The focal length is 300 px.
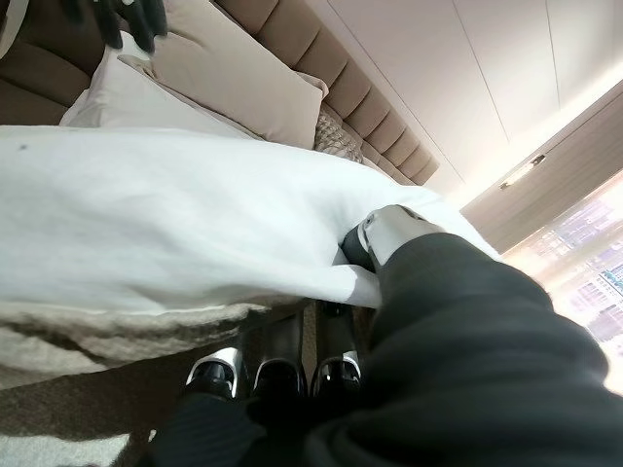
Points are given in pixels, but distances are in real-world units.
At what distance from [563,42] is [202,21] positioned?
6.580 ft

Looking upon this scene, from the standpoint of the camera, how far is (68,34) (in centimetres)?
75.8

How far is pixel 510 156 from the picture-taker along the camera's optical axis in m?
2.392

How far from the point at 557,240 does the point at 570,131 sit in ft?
2.636

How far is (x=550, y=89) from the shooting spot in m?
1.952

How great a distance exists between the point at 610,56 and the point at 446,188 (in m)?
1.240

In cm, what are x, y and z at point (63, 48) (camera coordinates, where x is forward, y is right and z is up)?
(76.3, -64.3, 49.5)

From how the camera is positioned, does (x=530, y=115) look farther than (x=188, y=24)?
Yes

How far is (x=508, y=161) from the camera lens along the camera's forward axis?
243.8 cm

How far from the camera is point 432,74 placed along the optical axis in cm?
163.9

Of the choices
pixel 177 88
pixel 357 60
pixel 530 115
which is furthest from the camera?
pixel 530 115

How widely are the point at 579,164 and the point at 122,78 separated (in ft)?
9.129

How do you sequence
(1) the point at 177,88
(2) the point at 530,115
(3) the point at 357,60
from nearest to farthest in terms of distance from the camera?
(1) the point at 177,88, (3) the point at 357,60, (2) the point at 530,115

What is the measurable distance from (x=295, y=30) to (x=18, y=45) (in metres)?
0.826

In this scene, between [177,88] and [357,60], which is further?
[357,60]

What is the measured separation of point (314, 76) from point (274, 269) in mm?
1358

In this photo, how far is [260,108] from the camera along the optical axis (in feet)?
3.105

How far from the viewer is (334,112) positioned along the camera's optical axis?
55.09 inches

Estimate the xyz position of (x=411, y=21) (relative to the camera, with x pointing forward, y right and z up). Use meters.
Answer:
(1.390, 0.456, 1.009)

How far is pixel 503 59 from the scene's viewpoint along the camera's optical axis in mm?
1696

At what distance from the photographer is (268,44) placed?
109.5 centimetres

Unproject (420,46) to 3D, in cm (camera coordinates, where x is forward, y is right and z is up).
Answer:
(149.5, 53.4, 96.2)

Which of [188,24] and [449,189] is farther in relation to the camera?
[449,189]
